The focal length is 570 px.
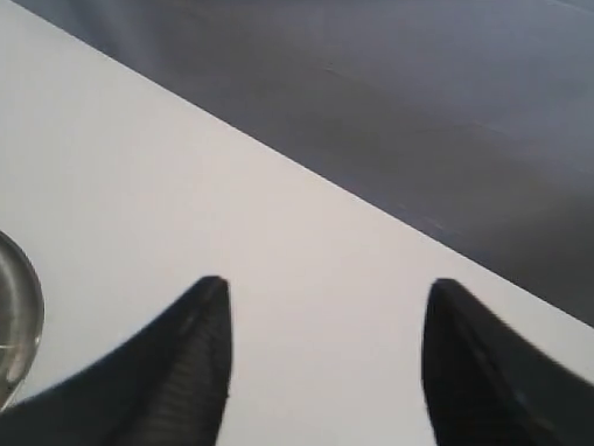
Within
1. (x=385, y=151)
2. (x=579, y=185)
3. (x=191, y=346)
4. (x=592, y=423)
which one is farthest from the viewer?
(x=385, y=151)

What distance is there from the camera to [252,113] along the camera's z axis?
1216mm

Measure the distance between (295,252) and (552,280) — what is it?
0.74 meters

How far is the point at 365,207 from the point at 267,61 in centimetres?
58.1

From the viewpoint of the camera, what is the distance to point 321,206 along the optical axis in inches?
25.45

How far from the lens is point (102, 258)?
0.54 m

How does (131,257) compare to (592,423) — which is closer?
(592,423)

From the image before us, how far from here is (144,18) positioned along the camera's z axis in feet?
3.92

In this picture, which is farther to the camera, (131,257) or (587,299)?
(587,299)

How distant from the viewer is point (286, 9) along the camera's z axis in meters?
1.06

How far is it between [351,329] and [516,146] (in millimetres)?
627

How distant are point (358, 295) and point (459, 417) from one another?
484mm

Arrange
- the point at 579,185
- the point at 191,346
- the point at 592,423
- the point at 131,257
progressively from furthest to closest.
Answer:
1. the point at 579,185
2. the point at 131,257
3. the point at 191,346
4. the point at 592,423

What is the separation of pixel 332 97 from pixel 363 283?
619mm

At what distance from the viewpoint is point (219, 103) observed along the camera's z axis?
124.0cm

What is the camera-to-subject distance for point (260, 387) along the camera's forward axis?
490 millimetres

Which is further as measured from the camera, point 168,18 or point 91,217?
point 168,18

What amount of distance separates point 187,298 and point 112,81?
2.186 feet

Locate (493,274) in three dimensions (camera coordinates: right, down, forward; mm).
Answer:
(218, 58, 638)

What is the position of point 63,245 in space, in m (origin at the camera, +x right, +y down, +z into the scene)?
(-0.212, 0.020, 0.539)

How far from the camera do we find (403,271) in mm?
608

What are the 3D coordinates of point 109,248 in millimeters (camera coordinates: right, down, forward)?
(-174, 23, 548)

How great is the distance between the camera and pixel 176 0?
1136mm
